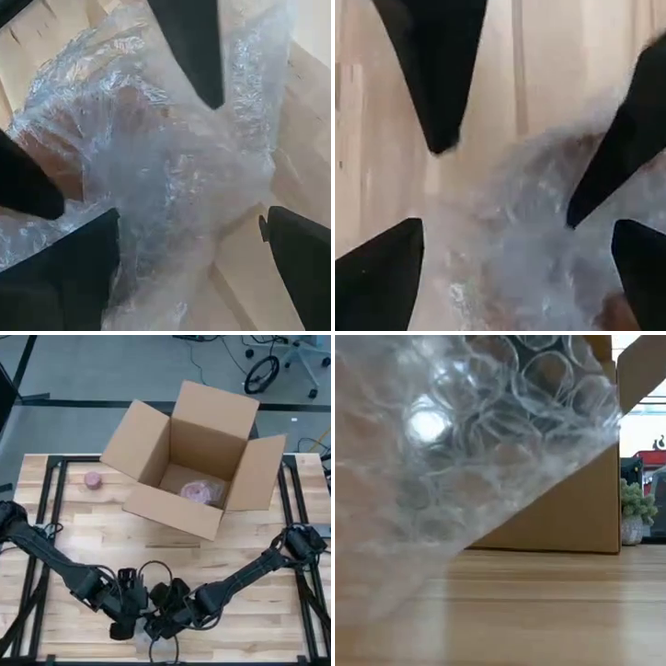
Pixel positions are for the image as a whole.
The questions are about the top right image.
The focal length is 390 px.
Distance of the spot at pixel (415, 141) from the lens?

~227 mm

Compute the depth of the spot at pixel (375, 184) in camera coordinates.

~221 mm

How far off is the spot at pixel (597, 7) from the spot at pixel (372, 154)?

~168 mm

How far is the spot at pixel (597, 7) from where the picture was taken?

~250 mm

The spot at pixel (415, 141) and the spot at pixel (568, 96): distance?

~97 mm

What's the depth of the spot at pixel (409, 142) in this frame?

~226 mm

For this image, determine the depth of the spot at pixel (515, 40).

~242 mm

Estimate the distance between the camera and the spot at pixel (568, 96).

~239 mm

